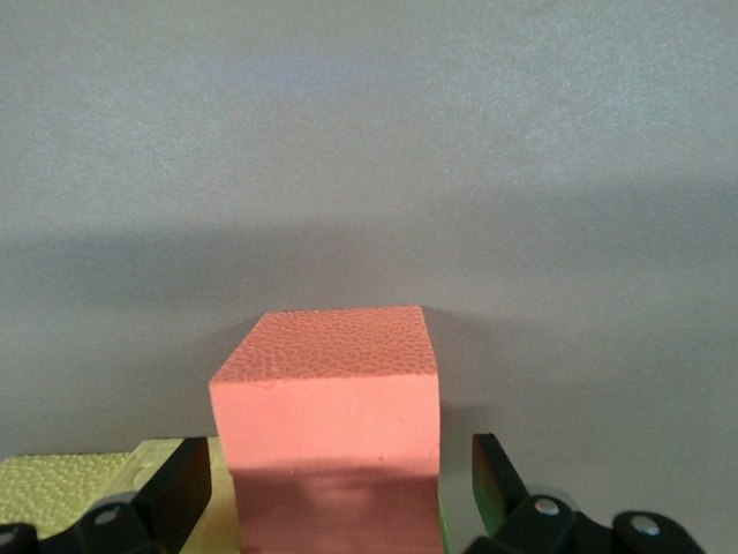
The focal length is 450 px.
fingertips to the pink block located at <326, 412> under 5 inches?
Yes.
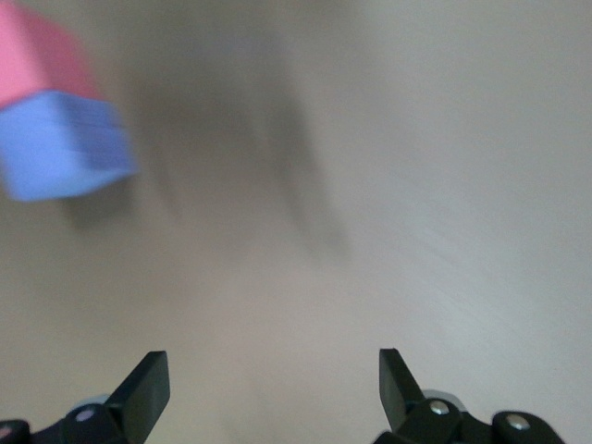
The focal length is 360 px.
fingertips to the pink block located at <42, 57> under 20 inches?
Yes.
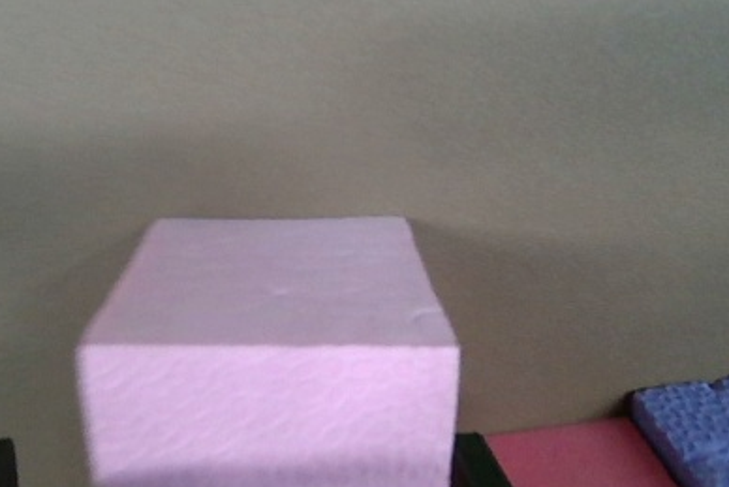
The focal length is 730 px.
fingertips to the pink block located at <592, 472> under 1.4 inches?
No.
